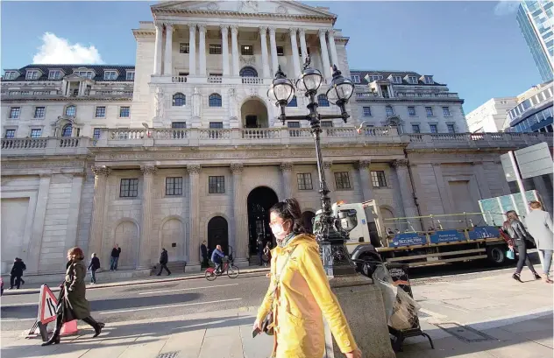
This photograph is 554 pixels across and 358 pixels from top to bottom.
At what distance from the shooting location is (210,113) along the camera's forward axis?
24.5 m

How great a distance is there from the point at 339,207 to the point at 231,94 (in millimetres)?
19286

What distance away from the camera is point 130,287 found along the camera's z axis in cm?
1291

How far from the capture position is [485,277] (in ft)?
29.7

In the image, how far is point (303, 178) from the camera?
21062mm

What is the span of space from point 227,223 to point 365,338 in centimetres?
1657

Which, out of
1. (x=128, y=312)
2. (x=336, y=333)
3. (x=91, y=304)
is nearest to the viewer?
(x=336, y=333)

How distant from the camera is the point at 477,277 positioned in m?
9.11

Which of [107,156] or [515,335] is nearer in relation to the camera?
[515,335]

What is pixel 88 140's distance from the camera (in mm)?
20328

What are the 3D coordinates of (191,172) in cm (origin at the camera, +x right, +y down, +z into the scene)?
(-656, -47, 1905)

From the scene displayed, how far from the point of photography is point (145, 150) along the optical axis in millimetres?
18828

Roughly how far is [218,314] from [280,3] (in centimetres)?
3418

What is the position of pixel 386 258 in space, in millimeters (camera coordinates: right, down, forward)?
(4662, 3407, 10602)

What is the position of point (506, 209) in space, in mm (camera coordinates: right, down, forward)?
(16754, 2242, 18141)

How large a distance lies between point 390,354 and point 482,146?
2737 centimetres

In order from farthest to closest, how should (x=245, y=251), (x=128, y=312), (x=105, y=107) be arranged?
1. (x=105, y=107)
2. (x=245, y=251)
3. (x=128, y=312)

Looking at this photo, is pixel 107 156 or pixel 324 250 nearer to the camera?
pixel 324 250

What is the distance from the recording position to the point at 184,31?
29.0 meters

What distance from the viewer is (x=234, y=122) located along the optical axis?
2400cm

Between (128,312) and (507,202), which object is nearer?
(128,312)

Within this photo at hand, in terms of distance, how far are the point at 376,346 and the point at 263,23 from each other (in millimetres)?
32975

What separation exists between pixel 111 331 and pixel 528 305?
9.30m
